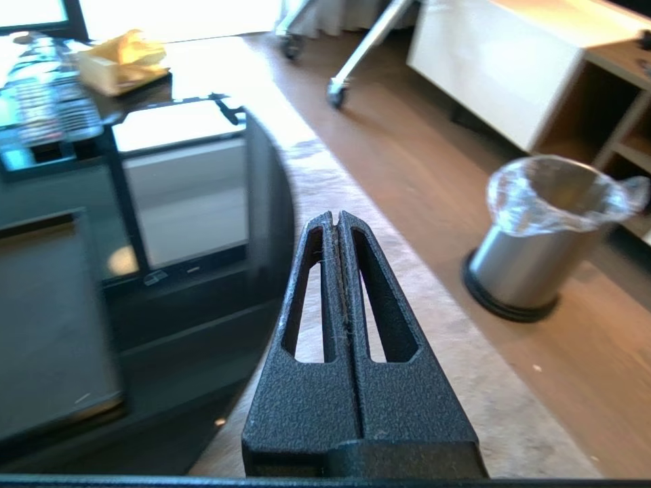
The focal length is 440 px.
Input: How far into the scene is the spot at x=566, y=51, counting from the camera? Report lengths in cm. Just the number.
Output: 115.0
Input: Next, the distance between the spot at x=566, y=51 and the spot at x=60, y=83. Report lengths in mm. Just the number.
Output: 1147
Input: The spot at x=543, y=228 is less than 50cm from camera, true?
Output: no
